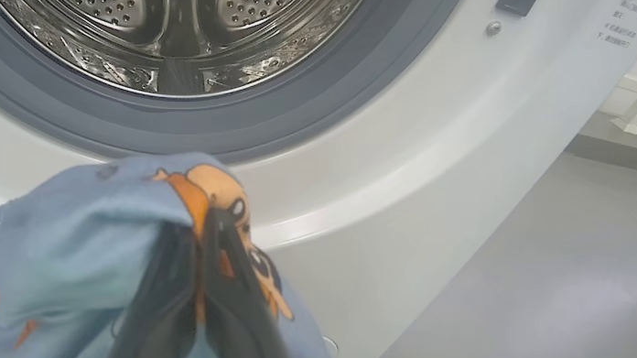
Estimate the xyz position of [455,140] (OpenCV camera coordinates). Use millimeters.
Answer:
(94, -27, 345)

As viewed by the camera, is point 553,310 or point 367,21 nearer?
point 367,21

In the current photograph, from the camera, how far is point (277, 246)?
360 mm

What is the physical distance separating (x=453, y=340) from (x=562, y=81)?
0.511m

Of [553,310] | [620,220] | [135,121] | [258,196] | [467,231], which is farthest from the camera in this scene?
[620,220]

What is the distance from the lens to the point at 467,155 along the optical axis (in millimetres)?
347

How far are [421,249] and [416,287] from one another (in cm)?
5.5

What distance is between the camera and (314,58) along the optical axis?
0.315 m

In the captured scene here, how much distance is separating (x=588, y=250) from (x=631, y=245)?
170mm

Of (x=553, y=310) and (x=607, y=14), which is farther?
(x=553, y=310)

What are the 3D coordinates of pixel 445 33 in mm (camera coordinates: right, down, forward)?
(78, -91, 303)

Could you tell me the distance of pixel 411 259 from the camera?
411 millimetres

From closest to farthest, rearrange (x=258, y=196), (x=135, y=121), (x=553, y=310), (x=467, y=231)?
1. (x=135, y=121)
2. (x=258, y=196)
3. (x=467, y=231)
4. (x=553, y=310)

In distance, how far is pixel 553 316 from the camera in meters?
0.880

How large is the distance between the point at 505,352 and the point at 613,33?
1.902 ft

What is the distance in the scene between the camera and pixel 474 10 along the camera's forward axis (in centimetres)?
29.7

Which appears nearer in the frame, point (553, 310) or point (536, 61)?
point (536, 61)

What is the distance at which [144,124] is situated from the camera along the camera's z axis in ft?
0.946

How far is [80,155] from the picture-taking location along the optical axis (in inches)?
11.11

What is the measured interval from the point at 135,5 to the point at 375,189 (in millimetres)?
393

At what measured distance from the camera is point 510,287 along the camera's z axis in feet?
2.947

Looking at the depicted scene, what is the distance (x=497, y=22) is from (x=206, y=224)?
27.3cm

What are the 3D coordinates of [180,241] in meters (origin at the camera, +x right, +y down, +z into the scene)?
(-0.028, 0.013, 0.090)
